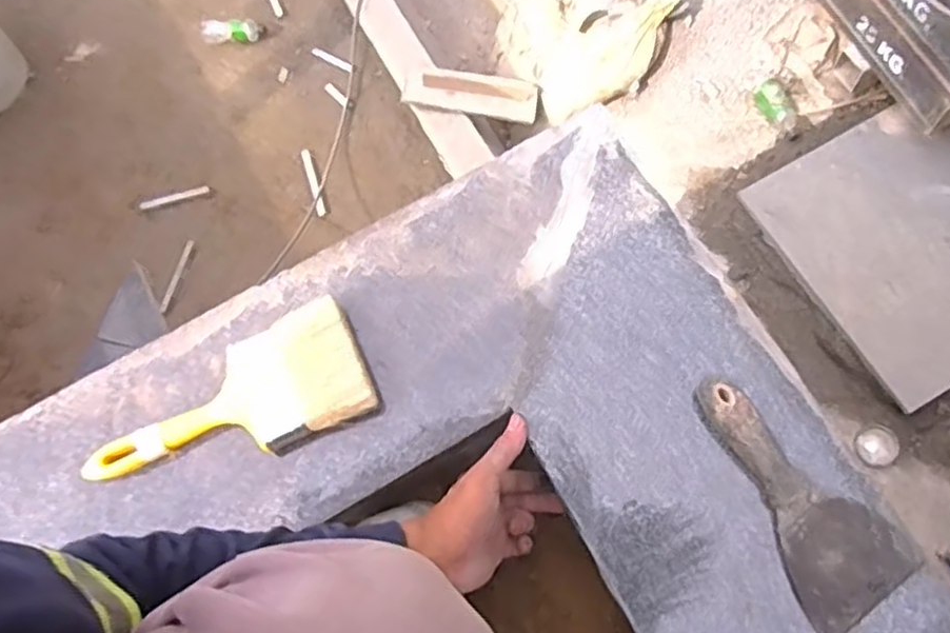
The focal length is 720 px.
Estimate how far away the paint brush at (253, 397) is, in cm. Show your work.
Edges: (80, 474), (363, 355)
Actual size across the line of sight ≈ 24.6 cm
Size in pixels = √((363 − 80)² + (474 − 355)²) = 307 px
Depth = focal length × actual size / size in pixels = 720 × 24.6 / 307 = 57.7 cm
